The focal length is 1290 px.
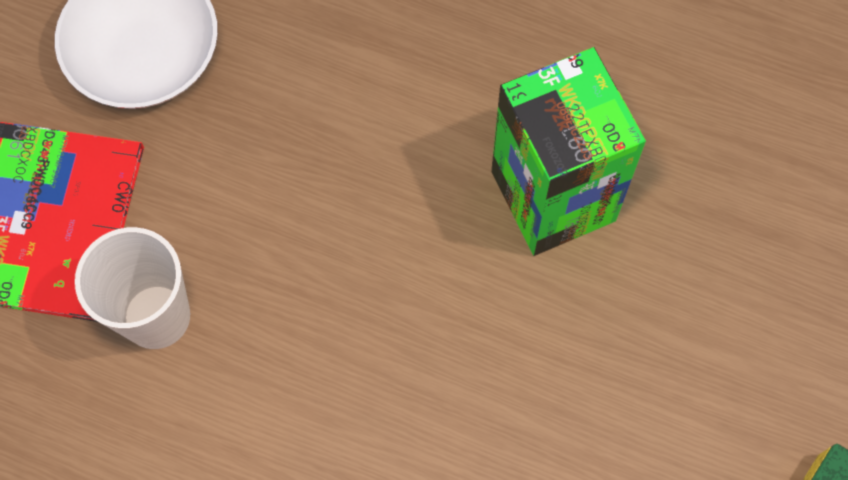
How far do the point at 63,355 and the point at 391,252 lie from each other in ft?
0.762

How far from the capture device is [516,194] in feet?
2.822

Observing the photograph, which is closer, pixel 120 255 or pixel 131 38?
pixel 120 255

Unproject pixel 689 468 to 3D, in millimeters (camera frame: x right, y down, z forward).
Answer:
(173, 149, 838)

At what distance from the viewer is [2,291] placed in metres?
0.874

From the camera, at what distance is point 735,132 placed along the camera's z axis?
36.18 inches

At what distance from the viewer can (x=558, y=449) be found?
33.20 inches

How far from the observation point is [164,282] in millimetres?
870

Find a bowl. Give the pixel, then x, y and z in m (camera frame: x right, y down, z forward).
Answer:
(135, 48), at (-0.211, -0.140, 0.942)

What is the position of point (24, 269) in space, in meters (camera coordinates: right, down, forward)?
(-0.273, 0.020, 0.879)

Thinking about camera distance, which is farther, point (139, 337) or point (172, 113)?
point (172, 113)

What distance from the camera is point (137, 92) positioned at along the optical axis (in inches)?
36.53

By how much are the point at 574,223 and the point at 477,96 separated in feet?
0.436

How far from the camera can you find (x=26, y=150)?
2.982 ft

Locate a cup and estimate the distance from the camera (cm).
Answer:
[134, 287], 86.9 cm

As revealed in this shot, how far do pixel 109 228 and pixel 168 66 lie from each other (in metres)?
0.131

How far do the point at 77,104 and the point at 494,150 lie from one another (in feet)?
1.007

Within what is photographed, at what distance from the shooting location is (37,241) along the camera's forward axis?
2.906ft
